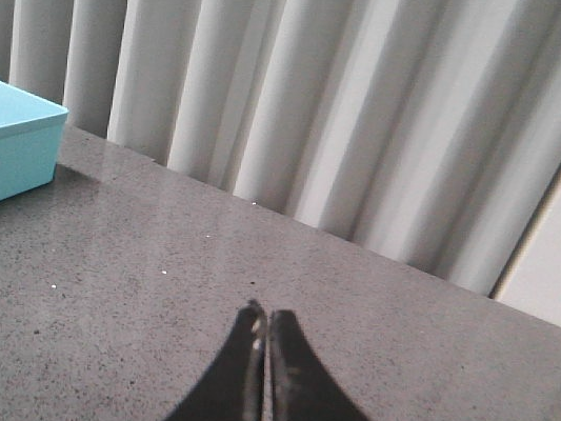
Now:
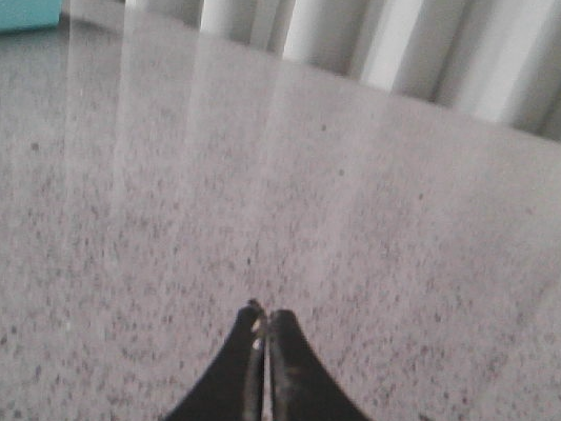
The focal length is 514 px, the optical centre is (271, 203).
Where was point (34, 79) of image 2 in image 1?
[32, 251]
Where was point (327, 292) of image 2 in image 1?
out of view
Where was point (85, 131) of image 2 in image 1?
[69, 307]
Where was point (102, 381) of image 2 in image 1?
out of view
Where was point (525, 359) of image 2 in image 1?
out of view
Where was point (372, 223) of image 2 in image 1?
hidden
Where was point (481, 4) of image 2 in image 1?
[385, 171]
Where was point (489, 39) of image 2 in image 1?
[391, 198]
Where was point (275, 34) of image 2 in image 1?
[227, 175]
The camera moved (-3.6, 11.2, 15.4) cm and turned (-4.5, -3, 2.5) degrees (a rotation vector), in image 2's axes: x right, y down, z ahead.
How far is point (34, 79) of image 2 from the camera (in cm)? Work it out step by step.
Same point in image 1: (32, 251)
Lens distortion: small
Corrected for the turn = (32, 251) rotated by (4.5, 3, -2.5) degrees = (66, 219)
Parallax in y = 219 - 79 = 140 px
Pixels from centre = 219 - 203 = 16 px
Depth = (focal length · move down - pixels from centre · move ahead) / parallax = (514 · 11.2 - 16 · 15.4) / 140 = (5756.8 - 246.4) / 140 = 5510.4 / 140 = 39.4 cm
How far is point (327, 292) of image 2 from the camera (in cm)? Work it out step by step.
Same point in image 1: out of view, so can't triangulate
Estimated depth ≈ 24.8 cm
